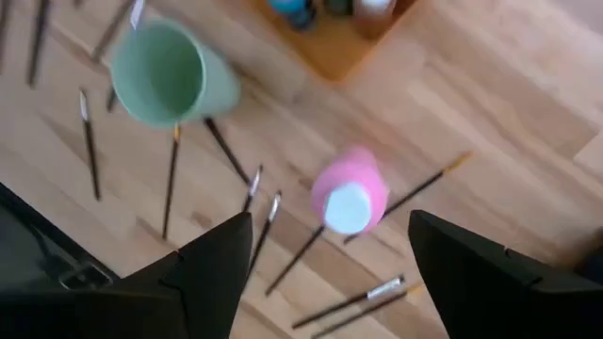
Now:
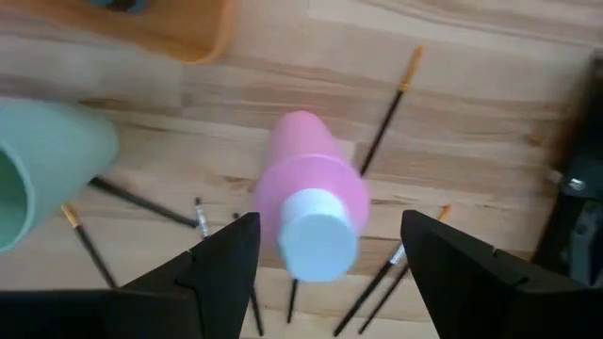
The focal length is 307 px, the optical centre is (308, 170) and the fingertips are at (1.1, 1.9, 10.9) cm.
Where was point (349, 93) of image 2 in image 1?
[403, 153]
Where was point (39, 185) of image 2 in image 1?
[202, 102]
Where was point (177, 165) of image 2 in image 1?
[263, 136]
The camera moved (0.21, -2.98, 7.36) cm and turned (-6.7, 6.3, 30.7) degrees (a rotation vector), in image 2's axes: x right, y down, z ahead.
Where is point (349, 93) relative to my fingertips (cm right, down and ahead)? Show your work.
Match in image 1: (403, 153)
Lens distortion: small
Without the rotation = (403, 153) rotated by (6.7, -6.3, -30.7) degrees = (339, 82)
Parallax in y = 82 − 93 = -11 px
Pixels from centre = 82 − 170 = -88 px
Depth = (focal length × move down − pixels from centre × move ahead) ÷ parallax = (307 × (-2.98) − (-88) × 7.36) ÷ (-11) = (-914.86 − (-647.68)) ÷ (-11) = -267.18 ÷ (-11) = 24.3 cm
Right of the camera = (x − centre x) × depth ÷ focal length = (349 − 308) × 24.3 ÷ 307 = 3.2 cm
Down from the camera = (y − centre y) × depth ÷ focal length = (93 − 170) × 24.3 ÷ 307 = -6.1 cm
From the fingertips = (right, down, depth) − fingertips = (3.2, -6.1, 24.3) − (1.1, 1.9, 10.9) = (2.1, -8.0, 13.4) cm
If I closed now, would that point be between the fingertips? no
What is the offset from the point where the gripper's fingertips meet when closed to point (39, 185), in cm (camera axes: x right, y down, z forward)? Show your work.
Match in image 1: (202, 102)
Lens distortion: small
Without the rotation = (202, 102) rotated by (6.7, -6.3, -30.7) degrees = (130, 139)
Parallax in x = 130 − 39 = 91 px
Pixels from centre = 130 − 308 = -178 px
Depth = (focal length × move right − pixels from centre × move ahead) ÷ parallax = (307 × 0.21 − (-178) × 7.36) ÷ 91 = (64.47 − (-1310.08)) ÷ 91 = 1374.55 ÷ 91 = 15.1 cm
Right of the camera ≈ -13.5 cm
Down from the camera ≈ 0.8 cm
From the fingertips = (right, down, depth) − fingertips = (-13.5, 0.8, 15.1) − (1.1, 1.9, 10.9) = (-14.6, -1.1, 4.2) cm
If I closed now, would that point be between the fingertips? no
